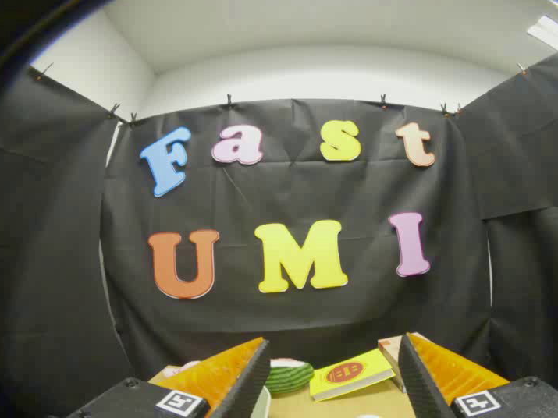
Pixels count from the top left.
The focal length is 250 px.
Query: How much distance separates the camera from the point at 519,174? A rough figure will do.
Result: Somewhere near 67 centimeters.
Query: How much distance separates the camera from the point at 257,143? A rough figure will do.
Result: Somewhere near 119 centimeters.
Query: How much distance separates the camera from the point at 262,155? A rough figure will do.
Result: Somewhere near 116 centimeters.
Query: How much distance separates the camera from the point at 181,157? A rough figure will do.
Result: Somewhere near 121 centimeters.
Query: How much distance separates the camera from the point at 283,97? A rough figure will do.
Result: Somewhere near 129 centimeters.
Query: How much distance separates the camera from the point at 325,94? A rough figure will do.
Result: Somewhere near 127 centimeters.
